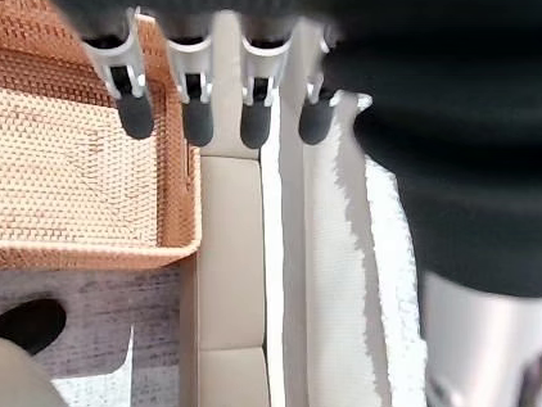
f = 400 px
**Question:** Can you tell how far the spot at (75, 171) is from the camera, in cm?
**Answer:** Approx. 53.2 centimeters.

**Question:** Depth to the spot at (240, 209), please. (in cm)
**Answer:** Approx. 48.8 centimeters.

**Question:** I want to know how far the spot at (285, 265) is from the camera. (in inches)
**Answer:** Approx. 18.5 inches.

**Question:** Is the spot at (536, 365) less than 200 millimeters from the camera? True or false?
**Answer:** True.

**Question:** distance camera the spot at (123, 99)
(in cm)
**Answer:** Approx. 15.0 centimeters.

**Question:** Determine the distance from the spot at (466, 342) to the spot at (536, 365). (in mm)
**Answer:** Approx. 16 millimeters.

